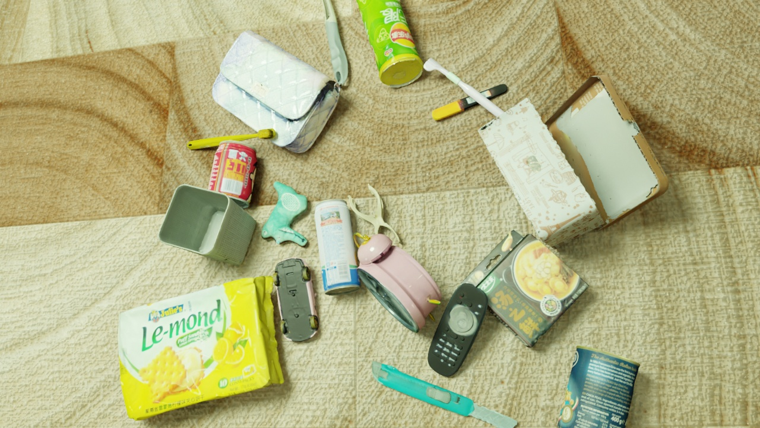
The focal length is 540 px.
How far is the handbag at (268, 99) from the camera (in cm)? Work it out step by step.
Opposite edges: (223, 59), (325, 124)
Real size ≈ 19.5 cm
Size in the image = √((325 - 223)² + (124 - 59)²) = 121 px
Depth = focal length · real size / size in the image = 540 · 19.5 / 121 = 87.0 cm
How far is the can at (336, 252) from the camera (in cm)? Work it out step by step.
Opposite edges: (331, 199), (342, 293)
Real size ≈ 13.8 cm
Size in the image = √((342 - 331)² + (293 - 199)²) = 95 px
Depth = focal length · real size / size in the image = 540 · 13.8 / 95 = 78.4 cm
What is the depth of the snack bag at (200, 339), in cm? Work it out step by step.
Opposite edges: (119, 367), (275, 327)
Real size ≈ 23.3 cm
Size in the image = √((275 - 119)² + (367 - 327)²) = 161 px
Depth = focal length · real size / size in the image = 540 · 23.3 / 161 = 78.1 cm
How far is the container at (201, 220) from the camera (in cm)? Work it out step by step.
Opposite edges: (167, 210), (252, 239)
Real size ≈ 13.4 cm
Size in the image = √((252 - 167)² + (239 - 210)²) = 90 px
Depth = focal length · real size / size in the image = 540 · 13.4 / 90 = 80.4 cm
